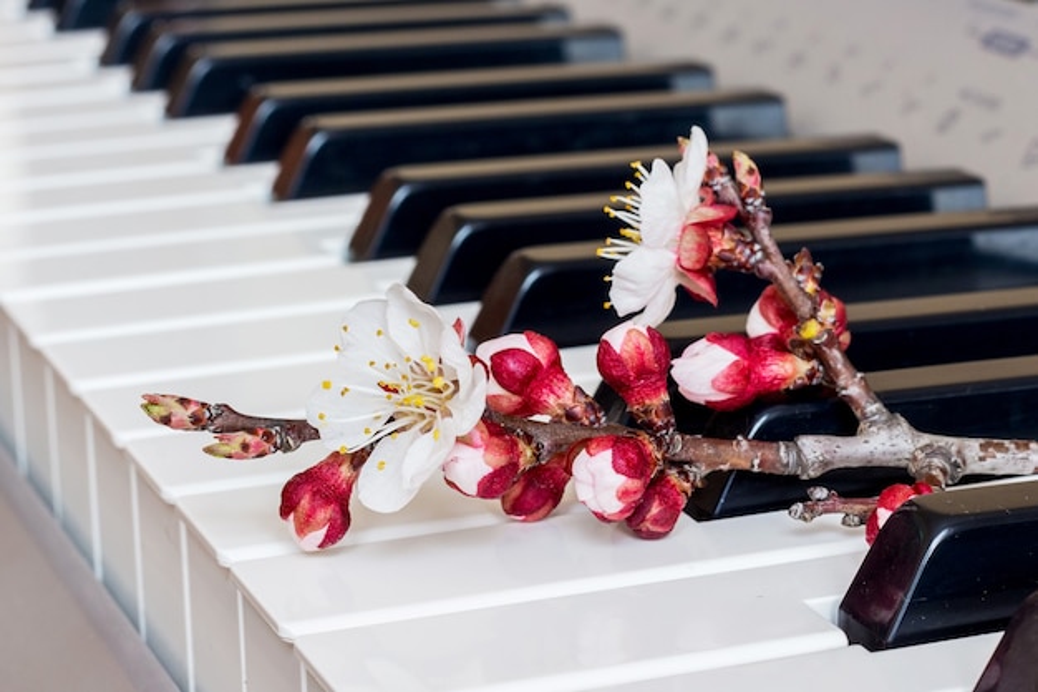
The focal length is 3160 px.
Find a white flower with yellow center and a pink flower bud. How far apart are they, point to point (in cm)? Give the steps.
White flower with yellow center: at (398, 395), depth ~ 30.4 cm
Pink flower bud: at (737, 370), depth ~ 31.8 cm
Difference across the image ~ 3.4 cm
Depth difference = 31.8 - 30.4 = 1.4 cm
Distance = sqrt(difference across the image**2 + depth difference**2) = sqrt(3.4**2 + 1.4**2) = 3.7 cm
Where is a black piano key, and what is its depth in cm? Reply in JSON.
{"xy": [582, 216], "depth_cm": 40.5}
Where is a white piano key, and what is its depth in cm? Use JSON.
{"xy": [516, 566], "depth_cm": 30.6}
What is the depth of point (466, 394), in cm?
29.9
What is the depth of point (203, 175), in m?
0.467
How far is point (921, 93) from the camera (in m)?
0.438
